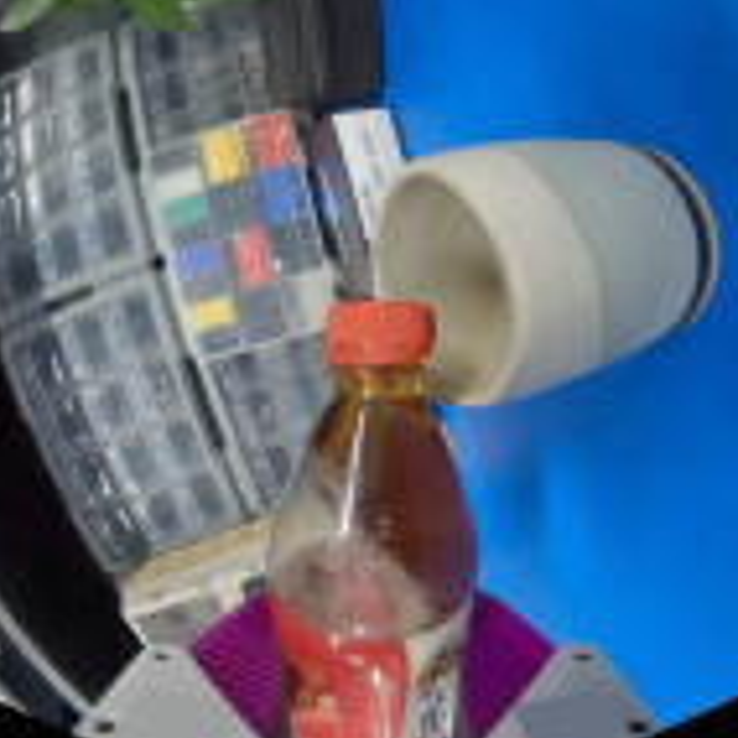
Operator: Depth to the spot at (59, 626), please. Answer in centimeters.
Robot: 31.6 cm.
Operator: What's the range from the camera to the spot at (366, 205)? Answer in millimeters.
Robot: Somewhere near 303 mm.
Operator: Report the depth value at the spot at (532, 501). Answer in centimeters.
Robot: The depth is 31.2 cm.
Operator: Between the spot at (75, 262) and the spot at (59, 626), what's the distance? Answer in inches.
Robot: Roughly 14.0 in.
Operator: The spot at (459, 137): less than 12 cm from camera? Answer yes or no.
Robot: No
